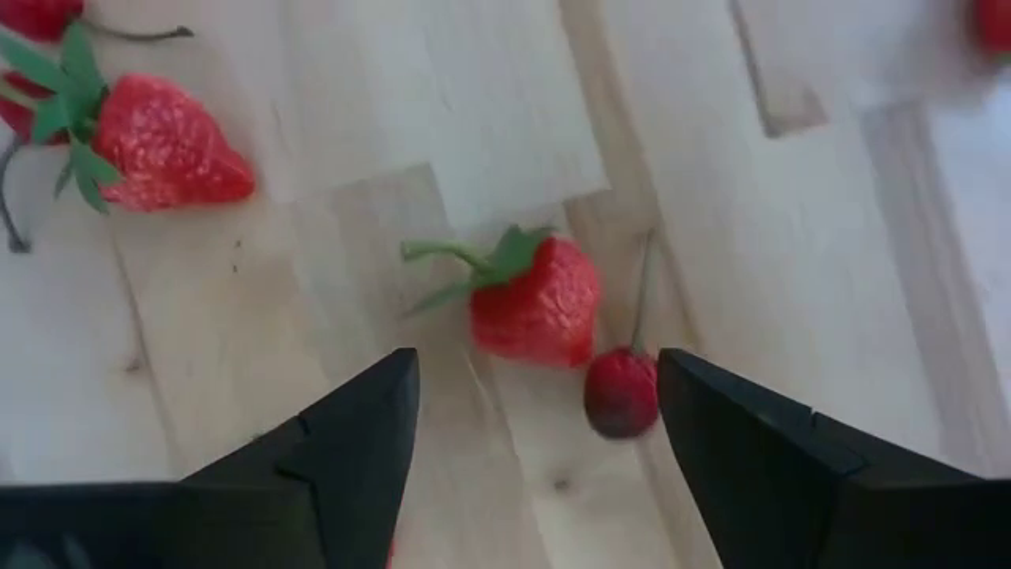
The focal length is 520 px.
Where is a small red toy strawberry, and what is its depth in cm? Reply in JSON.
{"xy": [531, 286], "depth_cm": 11.1}
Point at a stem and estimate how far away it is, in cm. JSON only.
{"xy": [648, 258], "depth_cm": 13.7}
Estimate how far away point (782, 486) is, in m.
0.069
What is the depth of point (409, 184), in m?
0.136
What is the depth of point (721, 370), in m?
0.094
